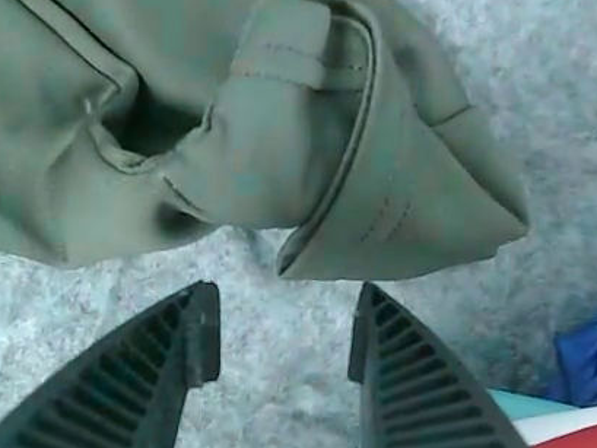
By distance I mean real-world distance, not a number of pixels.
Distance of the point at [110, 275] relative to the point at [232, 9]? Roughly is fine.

Best guess: 3 inches.

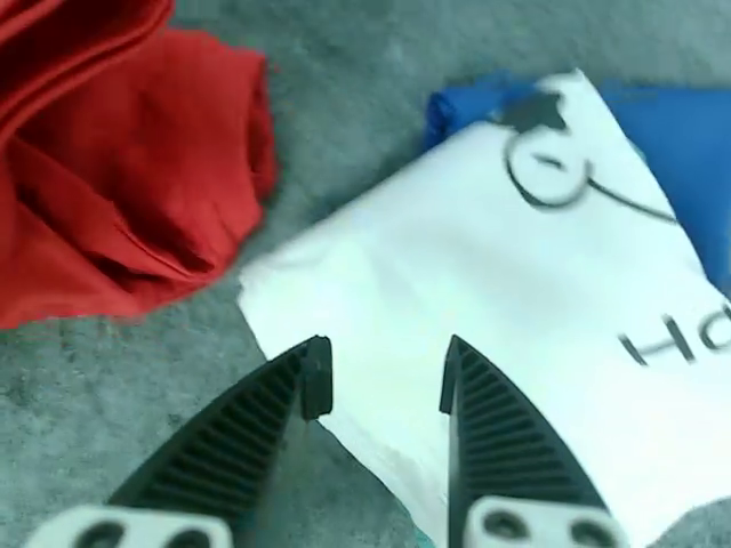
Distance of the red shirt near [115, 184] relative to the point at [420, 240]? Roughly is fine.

Best guess: 5 inches.

